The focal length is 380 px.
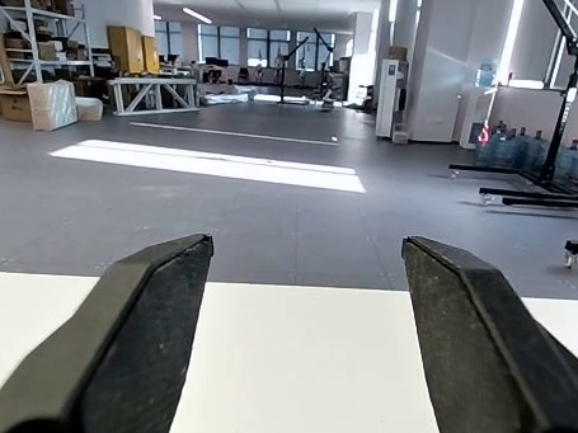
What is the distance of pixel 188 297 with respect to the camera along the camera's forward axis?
88 mm

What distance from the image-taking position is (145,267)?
73 millimetres

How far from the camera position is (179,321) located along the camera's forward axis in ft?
0.274

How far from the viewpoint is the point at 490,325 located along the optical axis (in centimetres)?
6.0

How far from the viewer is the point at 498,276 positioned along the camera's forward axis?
0.068 metres

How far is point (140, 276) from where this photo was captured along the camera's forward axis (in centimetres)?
7.1

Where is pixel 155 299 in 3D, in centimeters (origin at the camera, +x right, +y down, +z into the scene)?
(-2.4, 1.5, 7.3)

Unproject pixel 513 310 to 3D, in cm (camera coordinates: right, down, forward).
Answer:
(3.7, 1.6, 6.2)

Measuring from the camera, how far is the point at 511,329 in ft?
0.192

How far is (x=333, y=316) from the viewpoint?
0.452 metres

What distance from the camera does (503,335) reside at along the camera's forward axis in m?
0.058

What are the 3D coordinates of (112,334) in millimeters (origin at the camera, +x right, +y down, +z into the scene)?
(-27, 18, 61)
